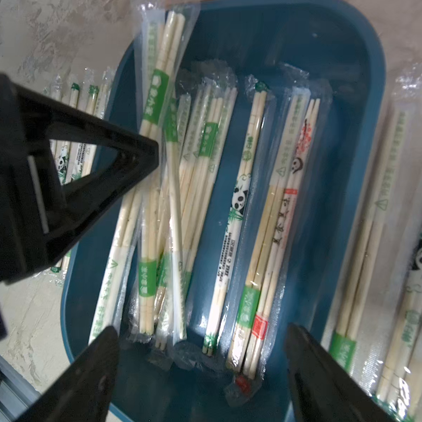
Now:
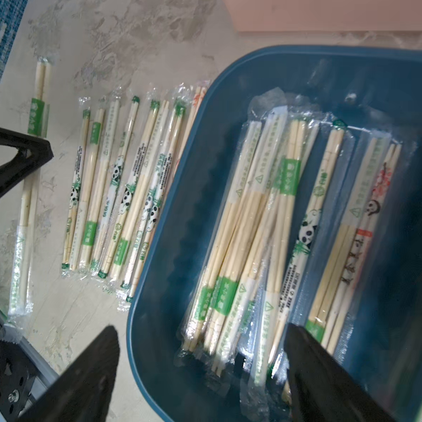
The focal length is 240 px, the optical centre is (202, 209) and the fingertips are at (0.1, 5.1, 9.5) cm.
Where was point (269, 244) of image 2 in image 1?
[200, 212]
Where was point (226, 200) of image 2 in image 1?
[161, 176]
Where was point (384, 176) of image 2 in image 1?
[305, 132]
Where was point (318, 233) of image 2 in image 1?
[249, 198]
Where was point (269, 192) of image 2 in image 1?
[198, 161]
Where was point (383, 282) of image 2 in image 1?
[309, 237]
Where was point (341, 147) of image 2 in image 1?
[264, 109]
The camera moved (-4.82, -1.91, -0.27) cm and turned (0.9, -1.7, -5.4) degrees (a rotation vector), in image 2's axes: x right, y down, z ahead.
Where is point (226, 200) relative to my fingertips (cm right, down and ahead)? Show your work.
Same point in image 1: (161, 176)
Lens distortion: small
With the camera's turn undone = (161, 176) rotated by (-0.9, 1.7, 5.4) degrees = (171, 177)
Shift in x = 171 - 226 = -55 px
Pixels from centre = 171 - 202 = -31 px
Depth = (focal length · move right - pixels from centre · move ahead) / shift = (240 · (-4.82) - (-31) · (-0.27)) / (-55) = (-1156.8 - 8.37) / (-55) = -1165.17 / (-55) = 21.2 cm
Right of the camera = (x - centre x) · depth / focal length = (226 - 202) · 21.2 / 240 = 2.1 cm
Down from the camera = (y - centre y) · depth / focal length = (200 - 209) · 21.2 / 240 = -0.8 cm
From the fingertips = (right, down, depth) - fingertips = (2.1, -0.8, 21.2) - (0.1, 5.1, 9.5) = (2.0, -5.9, 11.7) cm
Between the fingers? no
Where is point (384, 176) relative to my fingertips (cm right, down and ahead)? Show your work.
Same point in image 1: (305, 132)
Lens distortion: small
With the camera's turn undone = (305, 132) rotated by (-0.9, 1.7, 5.4) degrees = (320, 146)
Shift in x = 320 - 384 = -64 px
Pixels from centre = 320 - 202 = 118 px
Depth = (focal length · move right - pixels from centre · move ahead) / shift = (240 · (-4.82) - 118 · (-0.27)) / (-64) = (-1156.8 - (-31.86)) / (-64) = -1124.94 / (-64) = 17.6 cm
Right of the camera ≈ 13.4 cm
Down from the camera ≈ -2.3 cm
From the fingertips = (right, down, depth) - fingertips = (13.4, -2.3, 17.6) - (0.1, 5.1, 9.5) = (13.3, -7.4, 8.1) cm
Between the fingers? no
